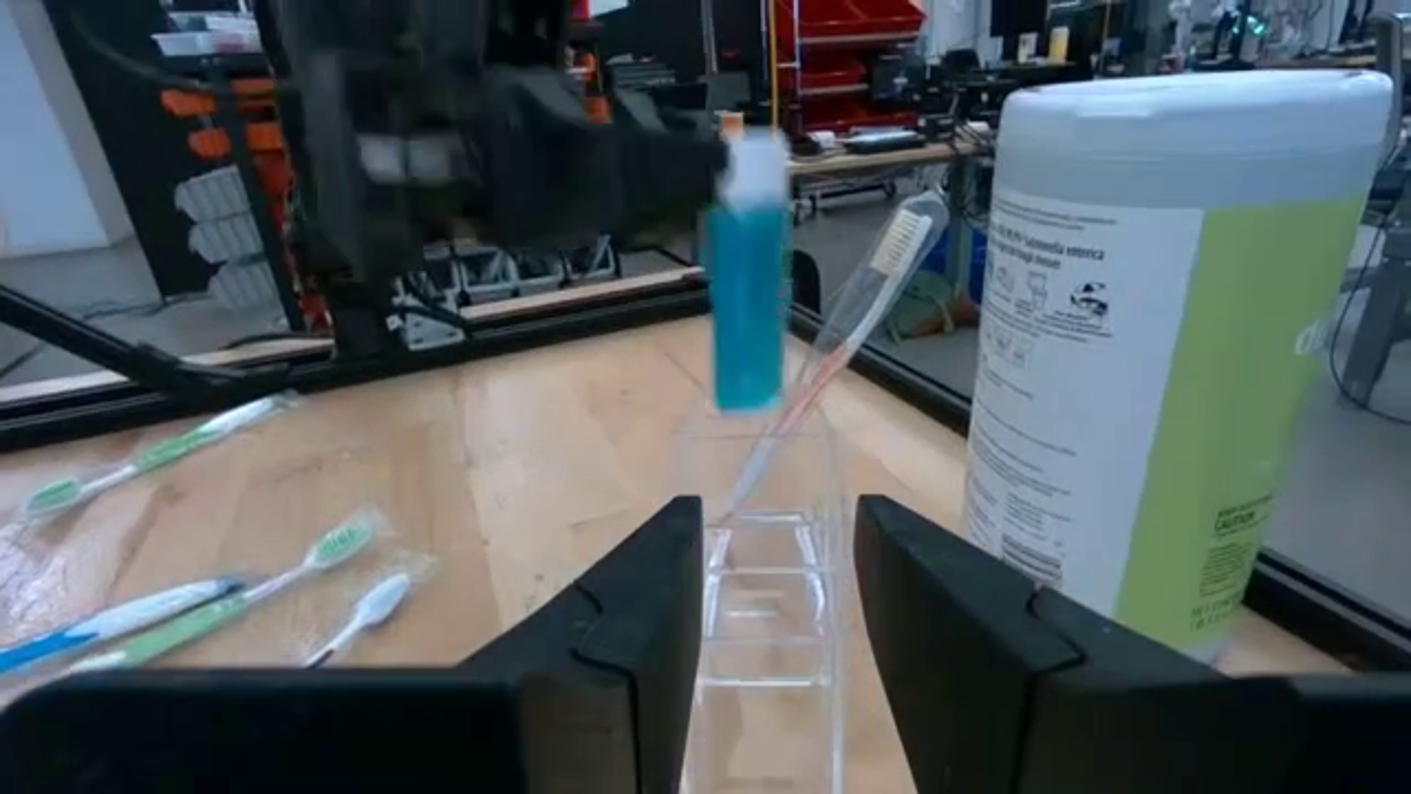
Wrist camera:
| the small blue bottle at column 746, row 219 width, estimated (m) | 0.025 |
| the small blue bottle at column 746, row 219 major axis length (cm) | 9.1 |
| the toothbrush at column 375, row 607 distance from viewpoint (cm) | 33.7 |
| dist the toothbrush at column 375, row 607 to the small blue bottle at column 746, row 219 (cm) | 25.4 |
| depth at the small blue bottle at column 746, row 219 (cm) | 23.3 |
